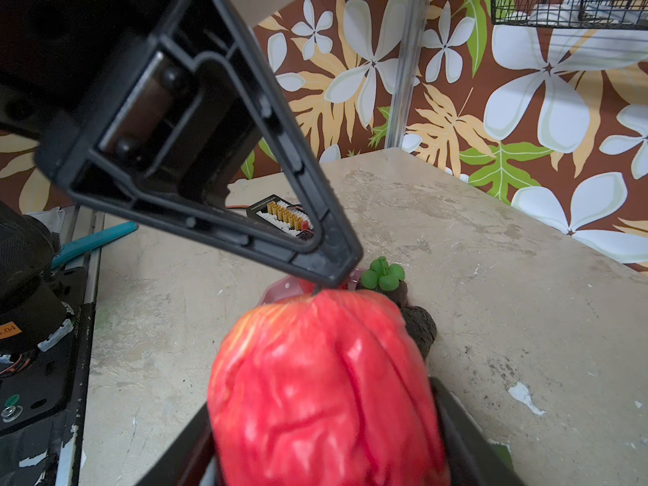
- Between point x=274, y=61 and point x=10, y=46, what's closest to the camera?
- Point x=10, y=46.
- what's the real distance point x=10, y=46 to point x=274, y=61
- 584 millimetres.
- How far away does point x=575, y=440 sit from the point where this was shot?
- 246 millimetres.
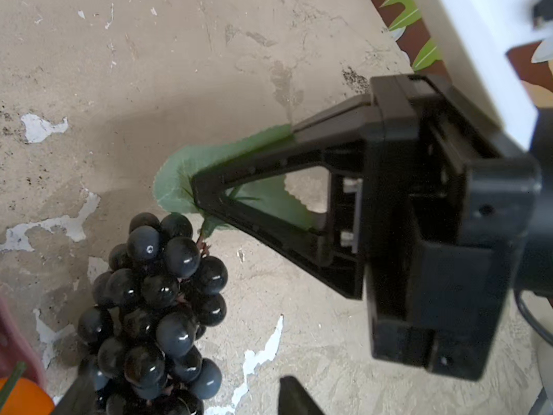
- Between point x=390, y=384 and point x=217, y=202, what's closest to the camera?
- Point x=217, y=202.
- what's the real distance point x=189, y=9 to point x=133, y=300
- 292 millimetres.
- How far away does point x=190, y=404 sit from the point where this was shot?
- 167 millimetres.
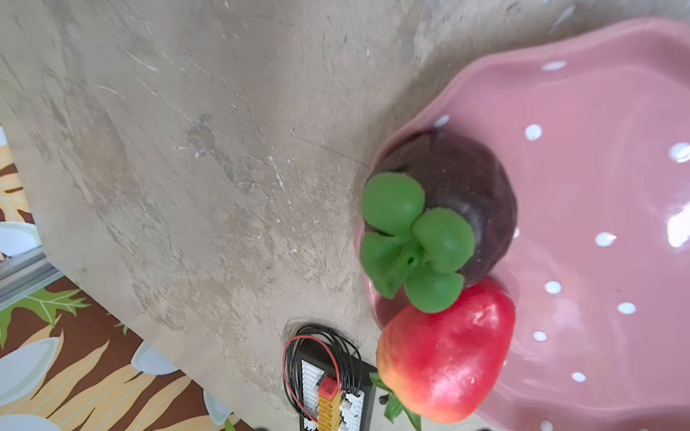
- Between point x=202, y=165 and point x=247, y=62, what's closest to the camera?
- Point x=247, y=62.
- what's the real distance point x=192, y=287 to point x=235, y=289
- 65 millimetres.
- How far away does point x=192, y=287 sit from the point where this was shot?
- 355 millimetres.
